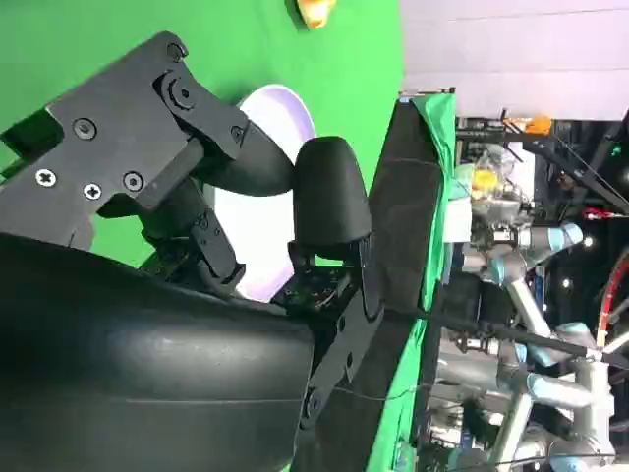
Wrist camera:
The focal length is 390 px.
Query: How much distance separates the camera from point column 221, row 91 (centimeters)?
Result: 32.0 centimeters
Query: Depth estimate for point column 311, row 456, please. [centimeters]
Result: 90.1 centimeters
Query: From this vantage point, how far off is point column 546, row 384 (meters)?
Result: 1.033 meters
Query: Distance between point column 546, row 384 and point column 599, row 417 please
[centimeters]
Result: 15.2 centimeters
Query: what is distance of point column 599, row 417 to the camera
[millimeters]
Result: 1018 millimeters
